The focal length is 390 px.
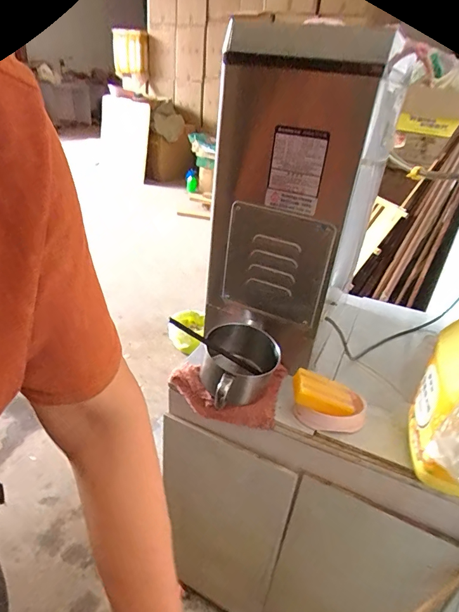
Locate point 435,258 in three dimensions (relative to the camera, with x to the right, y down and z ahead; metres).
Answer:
(1.160, -0.265, 2.184)

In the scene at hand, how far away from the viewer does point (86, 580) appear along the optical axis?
43.86 inches

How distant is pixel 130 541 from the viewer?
33.4 cm

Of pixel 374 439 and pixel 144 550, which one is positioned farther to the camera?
pixel 374 439

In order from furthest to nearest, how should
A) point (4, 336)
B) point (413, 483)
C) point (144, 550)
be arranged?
1. point (413, 483)
2. point (144, 550)
3. point (4, 336)

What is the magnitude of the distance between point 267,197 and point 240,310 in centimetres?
25.0

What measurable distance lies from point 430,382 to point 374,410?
0.595 ft

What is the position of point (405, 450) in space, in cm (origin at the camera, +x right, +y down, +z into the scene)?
(31.3, 25.6, 69.0)

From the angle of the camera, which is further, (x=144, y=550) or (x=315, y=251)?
(x=315, y=251)

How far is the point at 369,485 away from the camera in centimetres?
70.5

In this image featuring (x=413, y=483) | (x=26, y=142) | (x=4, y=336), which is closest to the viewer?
(x=26, y=142)

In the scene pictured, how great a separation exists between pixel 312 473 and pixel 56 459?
1.125 meters

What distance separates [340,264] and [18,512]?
53.07 inches

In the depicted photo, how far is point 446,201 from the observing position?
196.7cm

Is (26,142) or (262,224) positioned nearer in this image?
(26,142)

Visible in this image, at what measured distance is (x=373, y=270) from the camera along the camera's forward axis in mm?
2800

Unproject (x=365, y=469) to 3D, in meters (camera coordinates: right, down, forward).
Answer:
(0.243, 0.292, 0.695)

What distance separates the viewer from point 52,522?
1.275 metres

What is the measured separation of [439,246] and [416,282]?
0.397 m

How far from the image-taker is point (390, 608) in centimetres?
81.1

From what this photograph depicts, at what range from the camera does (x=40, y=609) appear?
3.438 ft

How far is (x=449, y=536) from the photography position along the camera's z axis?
65.4cm

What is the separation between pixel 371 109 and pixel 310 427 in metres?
0.563
